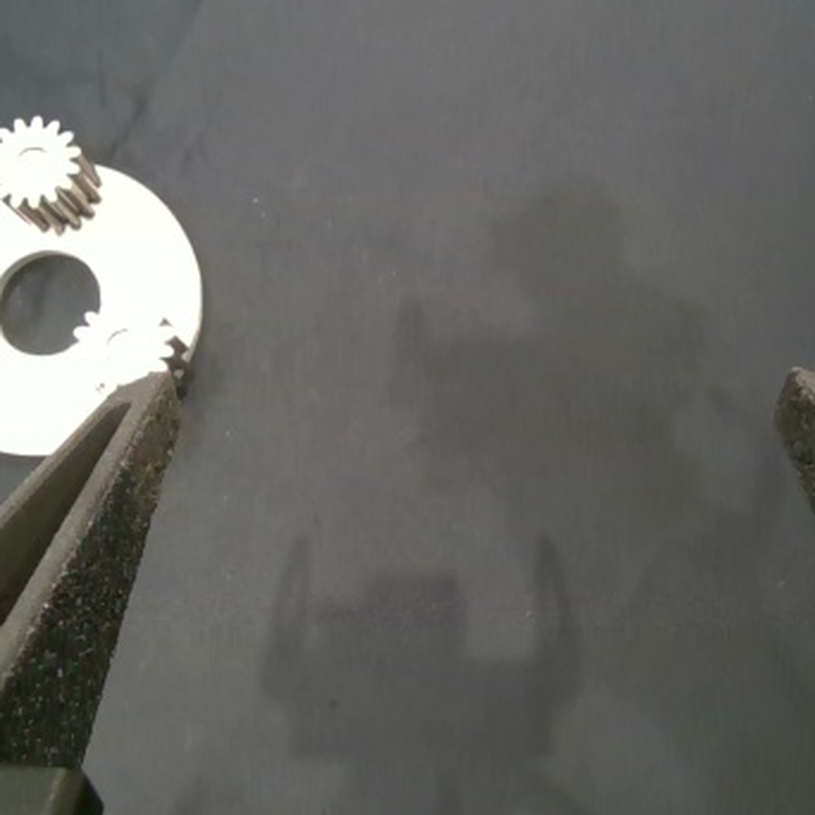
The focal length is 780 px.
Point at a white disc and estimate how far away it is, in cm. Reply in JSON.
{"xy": [10, 396], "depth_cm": 34.3}
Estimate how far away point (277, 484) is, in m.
0.341
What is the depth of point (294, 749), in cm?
32.3
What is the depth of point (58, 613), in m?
0.082
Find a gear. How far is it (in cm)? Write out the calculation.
Position in the image: (44, 175)
Edge pixels: (4, 201), (80, 152)
Size in the image = √((80 - 4)² + (201 - 152)²) = 90 px
Actual size ≈ 3.9 cm
Distance from the camera = focal length × actual size / size in the image = 780 × 3.9 / 90 = 33.8 cm
